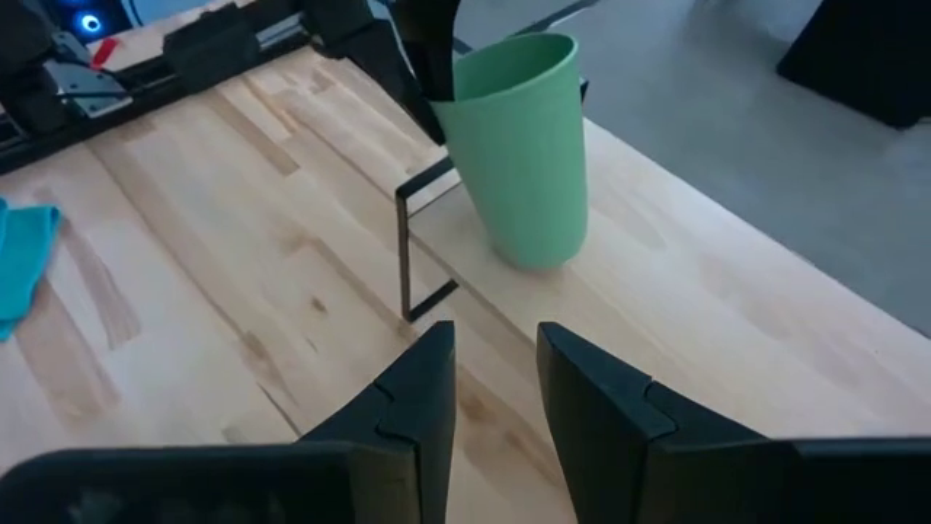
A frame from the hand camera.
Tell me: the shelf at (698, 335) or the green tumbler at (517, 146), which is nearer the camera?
The green tumbler
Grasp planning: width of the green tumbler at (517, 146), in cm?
7.5 cm
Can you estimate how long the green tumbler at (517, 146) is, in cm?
13.6 cm
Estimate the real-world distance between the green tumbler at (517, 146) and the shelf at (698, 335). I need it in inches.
6.8 in
